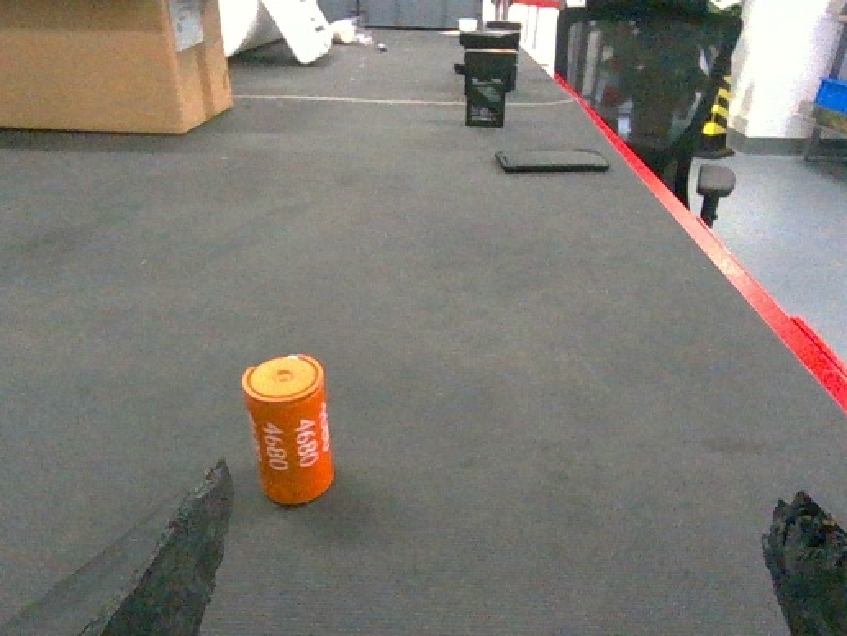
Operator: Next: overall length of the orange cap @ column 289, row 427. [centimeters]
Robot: I'd say 8.8 cm.
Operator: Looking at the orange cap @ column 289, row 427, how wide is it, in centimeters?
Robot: Roughly 4.1 cm.
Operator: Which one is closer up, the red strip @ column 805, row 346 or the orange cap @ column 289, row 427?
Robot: The closer one is the orange cap.
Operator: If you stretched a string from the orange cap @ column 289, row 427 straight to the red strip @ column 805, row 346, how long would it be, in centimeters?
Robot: Straight line: 46.7 cm.
